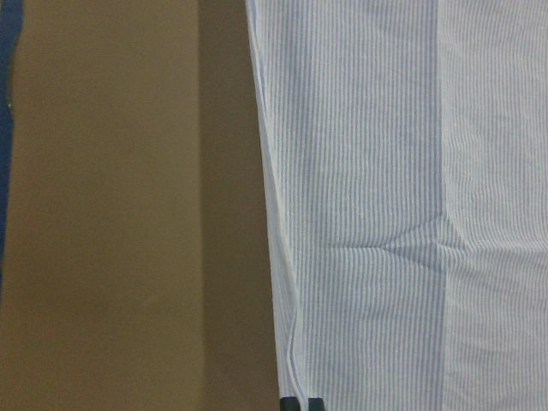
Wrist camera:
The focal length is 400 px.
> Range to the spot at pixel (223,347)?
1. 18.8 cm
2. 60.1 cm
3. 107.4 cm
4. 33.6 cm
1.
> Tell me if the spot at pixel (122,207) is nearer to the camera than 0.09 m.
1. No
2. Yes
1.
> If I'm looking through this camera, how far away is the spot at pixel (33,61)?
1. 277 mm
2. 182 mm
2.
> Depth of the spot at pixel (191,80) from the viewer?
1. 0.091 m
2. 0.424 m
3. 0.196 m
3.
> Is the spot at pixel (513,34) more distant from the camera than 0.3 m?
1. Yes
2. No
2.
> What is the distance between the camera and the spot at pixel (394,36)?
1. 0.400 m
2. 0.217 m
2.
